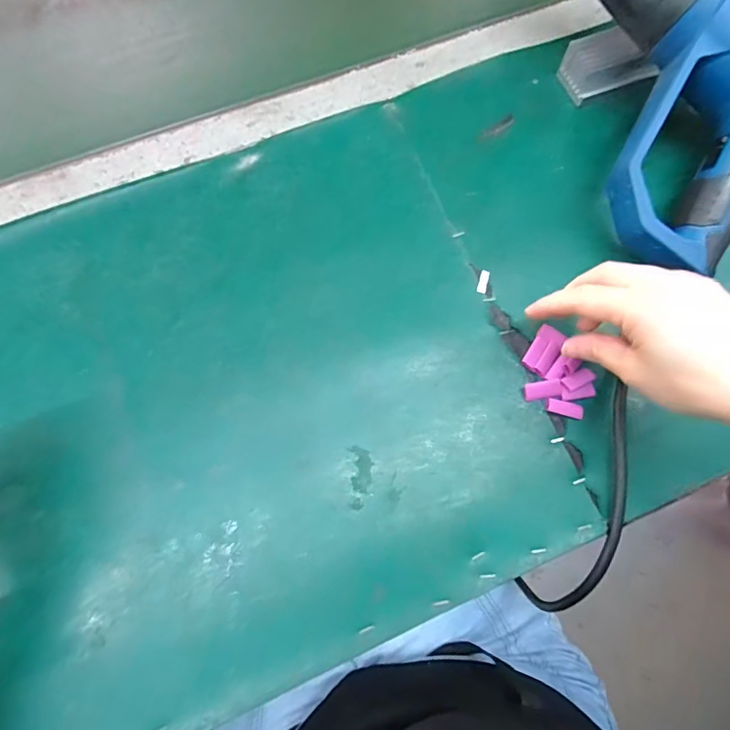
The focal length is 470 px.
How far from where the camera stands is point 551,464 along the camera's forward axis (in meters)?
0.33

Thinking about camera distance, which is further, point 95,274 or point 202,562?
point 95,274

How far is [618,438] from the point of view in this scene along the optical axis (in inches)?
12.81

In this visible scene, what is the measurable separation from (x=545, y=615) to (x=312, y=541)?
299mm

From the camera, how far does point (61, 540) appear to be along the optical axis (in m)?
0.31

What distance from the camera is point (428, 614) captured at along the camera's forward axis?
0.30 meters

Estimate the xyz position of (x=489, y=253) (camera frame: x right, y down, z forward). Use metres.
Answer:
(0.100, -0.090, 0.377)

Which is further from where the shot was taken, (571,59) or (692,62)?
(571,59)

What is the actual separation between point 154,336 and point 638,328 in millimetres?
328

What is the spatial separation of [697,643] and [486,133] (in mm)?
1084

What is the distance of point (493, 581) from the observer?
310mm

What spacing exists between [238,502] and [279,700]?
0.784 feet

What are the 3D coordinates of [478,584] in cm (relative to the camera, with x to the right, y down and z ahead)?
(7.4, 14.4, 30.8)

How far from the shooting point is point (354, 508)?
1.051 ft

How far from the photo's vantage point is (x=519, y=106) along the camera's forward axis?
0.41 metres

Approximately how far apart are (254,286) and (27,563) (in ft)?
0.79

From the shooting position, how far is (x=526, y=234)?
1.253 ft

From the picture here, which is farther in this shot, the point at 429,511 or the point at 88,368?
the point at 88,368

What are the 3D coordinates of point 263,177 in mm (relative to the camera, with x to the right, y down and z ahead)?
(-85, -157, 395)

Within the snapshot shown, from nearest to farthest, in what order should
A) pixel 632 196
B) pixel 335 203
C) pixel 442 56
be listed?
pixel 632 196
pixel 335 203
pixel 442 56

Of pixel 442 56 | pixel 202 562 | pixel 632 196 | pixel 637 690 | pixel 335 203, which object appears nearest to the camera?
pixel 202 562

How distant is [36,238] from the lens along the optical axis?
0.37 meters
